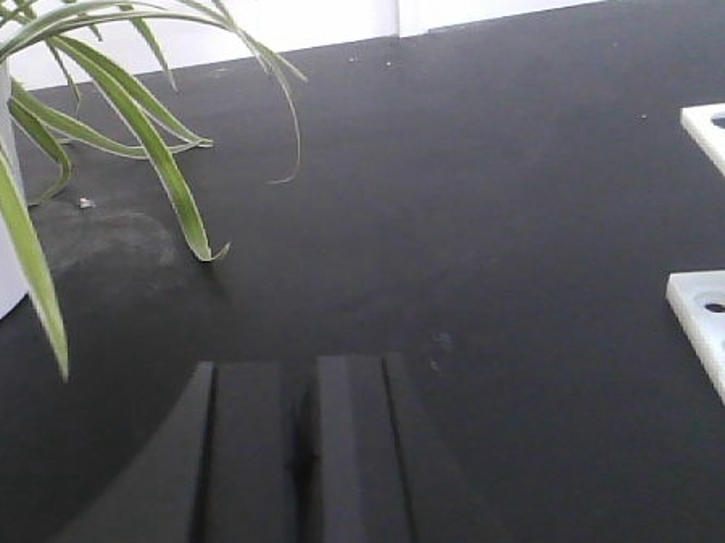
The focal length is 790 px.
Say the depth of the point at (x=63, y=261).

47.2 cm

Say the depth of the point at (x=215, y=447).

9.8 cm

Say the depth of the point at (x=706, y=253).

42.2 cm

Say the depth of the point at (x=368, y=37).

78.6 cm

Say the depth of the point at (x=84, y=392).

37.0 cm

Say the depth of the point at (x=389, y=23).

78.3 cm

